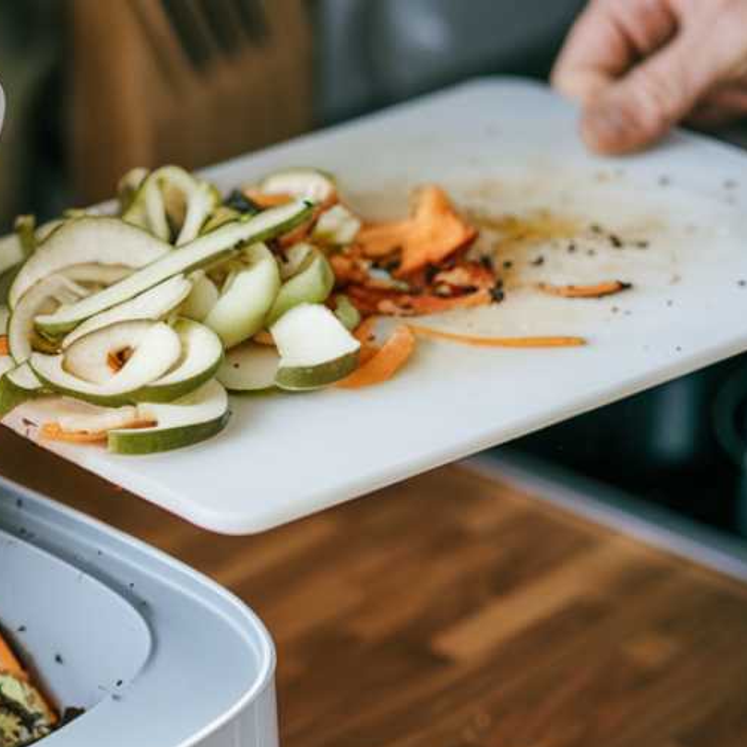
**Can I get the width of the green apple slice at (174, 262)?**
~1 in

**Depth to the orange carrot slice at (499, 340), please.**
~42 in

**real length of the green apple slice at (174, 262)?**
~4 in

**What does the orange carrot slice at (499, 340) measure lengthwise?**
~2 in

